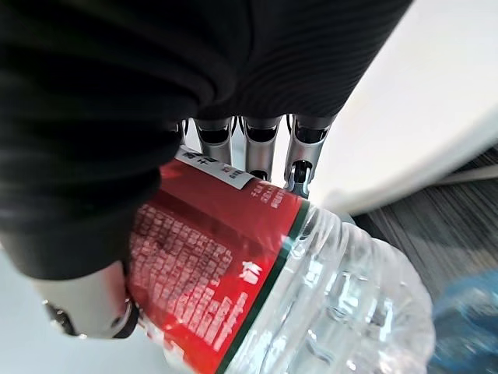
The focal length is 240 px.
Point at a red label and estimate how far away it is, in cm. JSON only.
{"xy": [208, 238], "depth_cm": 7.9}
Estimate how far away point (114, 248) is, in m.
0.063
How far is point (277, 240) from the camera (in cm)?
7.8
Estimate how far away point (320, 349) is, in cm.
7.4
